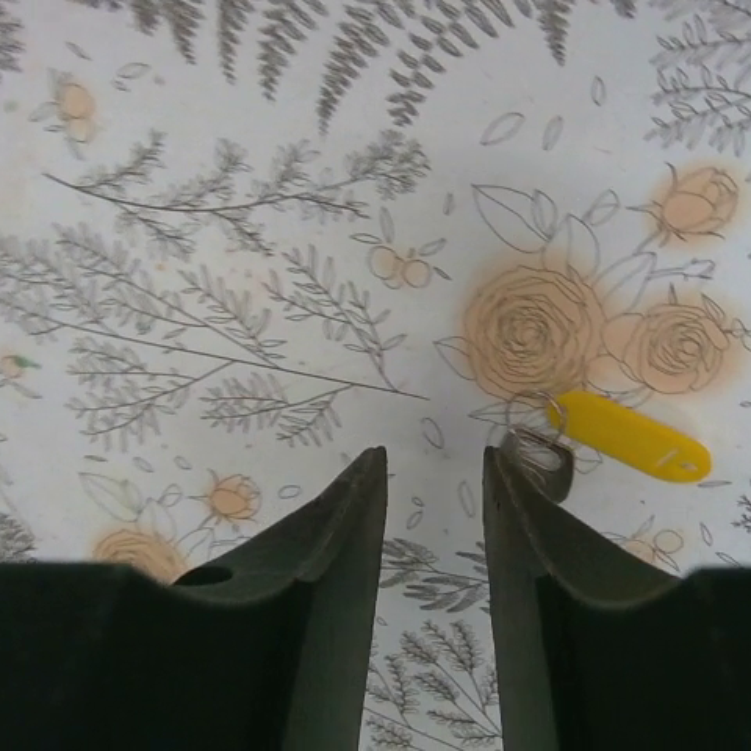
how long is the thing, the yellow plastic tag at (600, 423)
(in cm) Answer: 5.0
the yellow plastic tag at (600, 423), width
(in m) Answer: 0.015
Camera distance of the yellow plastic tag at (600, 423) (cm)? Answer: 18.3
